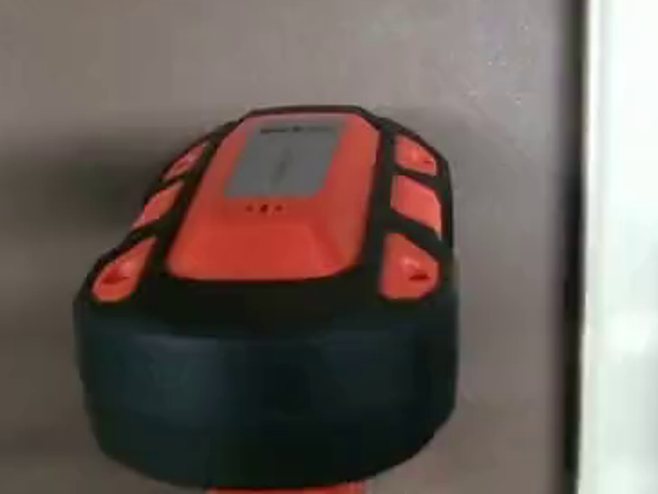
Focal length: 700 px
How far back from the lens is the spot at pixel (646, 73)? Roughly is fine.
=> Around 0.21 m.
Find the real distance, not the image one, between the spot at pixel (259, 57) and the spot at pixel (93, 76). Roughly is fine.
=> About 0.05 m apart.
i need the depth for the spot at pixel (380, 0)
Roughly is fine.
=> The spot at pixel (380, 0) sits about 0.21 m away.
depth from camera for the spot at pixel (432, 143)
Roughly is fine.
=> The camera is 0.21 m from the spot at pixel (432, 143).
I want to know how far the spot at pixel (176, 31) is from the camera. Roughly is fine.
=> About 0.21 m.
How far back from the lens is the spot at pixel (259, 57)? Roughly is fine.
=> Approximately 0.21 m.
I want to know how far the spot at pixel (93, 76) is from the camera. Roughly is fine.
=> 0.22 m from the camera.
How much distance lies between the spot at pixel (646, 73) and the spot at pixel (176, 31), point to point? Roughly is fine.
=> It's about 0.14 m.
